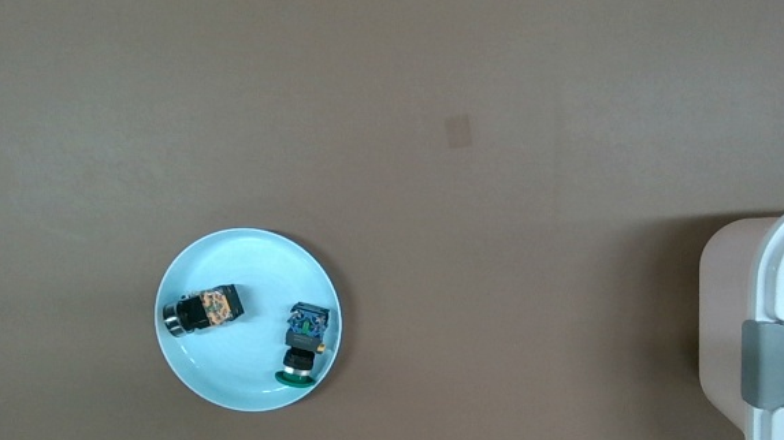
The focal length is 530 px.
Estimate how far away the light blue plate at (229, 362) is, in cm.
53.9
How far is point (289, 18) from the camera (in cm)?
49.5
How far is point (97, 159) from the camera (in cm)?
51.9
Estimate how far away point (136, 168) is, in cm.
51.9
